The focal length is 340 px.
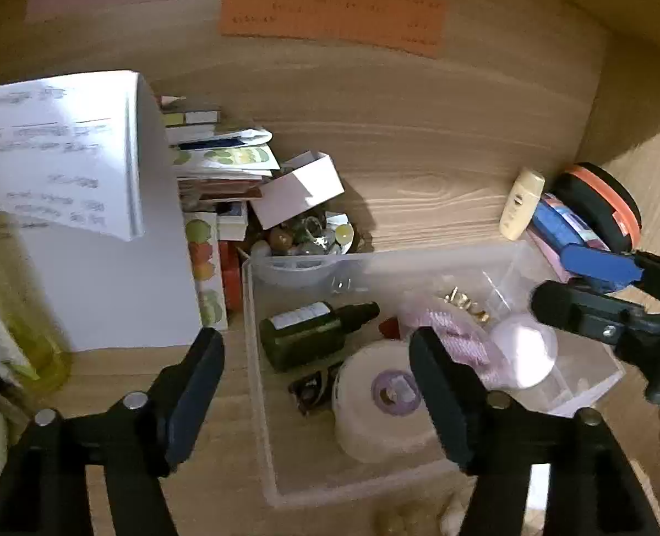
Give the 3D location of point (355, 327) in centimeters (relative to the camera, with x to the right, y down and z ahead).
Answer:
(2.0, 4.6, 25.9)

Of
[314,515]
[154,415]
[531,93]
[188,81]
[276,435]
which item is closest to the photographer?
[154,415]

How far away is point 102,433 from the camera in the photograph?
0.06 m

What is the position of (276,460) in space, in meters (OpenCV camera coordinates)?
(-0.034, 0.127, 0.194)

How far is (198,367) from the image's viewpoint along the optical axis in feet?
0.30

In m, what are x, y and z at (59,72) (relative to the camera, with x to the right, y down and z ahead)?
(-0.228, -0.160, 0.179)

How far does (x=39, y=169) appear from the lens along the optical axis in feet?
0.33

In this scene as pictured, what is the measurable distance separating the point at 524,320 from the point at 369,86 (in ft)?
0.81

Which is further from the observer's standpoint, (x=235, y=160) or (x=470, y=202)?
(x=470, y=202)

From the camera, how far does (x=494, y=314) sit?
12.53 inches

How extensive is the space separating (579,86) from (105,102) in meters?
0.55

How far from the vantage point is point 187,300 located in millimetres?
225

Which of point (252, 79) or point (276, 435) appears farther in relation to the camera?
point (252, 79)

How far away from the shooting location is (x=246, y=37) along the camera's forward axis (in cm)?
22.4

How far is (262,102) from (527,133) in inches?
13.48

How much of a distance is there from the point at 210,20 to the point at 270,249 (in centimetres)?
19.7

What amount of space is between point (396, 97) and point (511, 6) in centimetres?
18.6

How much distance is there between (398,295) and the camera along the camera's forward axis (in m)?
0.29

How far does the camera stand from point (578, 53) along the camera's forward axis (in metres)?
0.30

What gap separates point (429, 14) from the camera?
0.803 ft

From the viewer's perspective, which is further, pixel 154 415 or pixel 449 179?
pixel 449 179

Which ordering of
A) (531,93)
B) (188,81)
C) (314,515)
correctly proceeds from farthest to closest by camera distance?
1. (531,93)
2. (188,81)
3. (314,515)

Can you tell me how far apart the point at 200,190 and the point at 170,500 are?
19.9 cm
